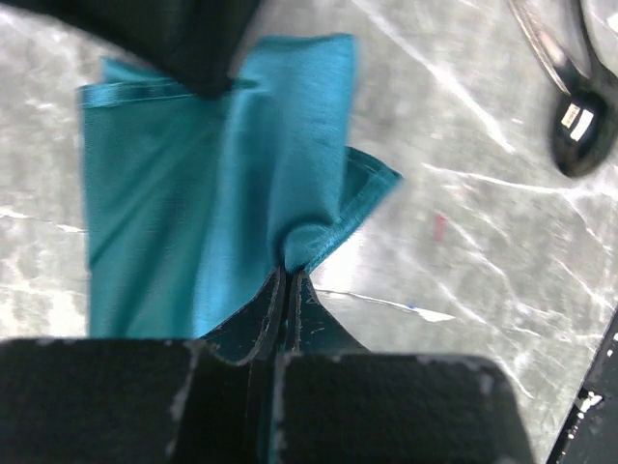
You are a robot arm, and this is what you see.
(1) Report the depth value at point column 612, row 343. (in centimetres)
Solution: About 23.3 centimetres.
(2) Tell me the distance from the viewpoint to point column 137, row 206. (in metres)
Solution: About 0.174 metres.
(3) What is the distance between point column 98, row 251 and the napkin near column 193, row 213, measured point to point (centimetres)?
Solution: About 4.9 centimetres.
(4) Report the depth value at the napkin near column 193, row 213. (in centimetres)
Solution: About 17.9 centimetres.
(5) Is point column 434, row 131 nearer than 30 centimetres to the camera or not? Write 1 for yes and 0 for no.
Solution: 1
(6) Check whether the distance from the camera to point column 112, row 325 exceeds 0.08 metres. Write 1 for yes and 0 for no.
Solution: 1
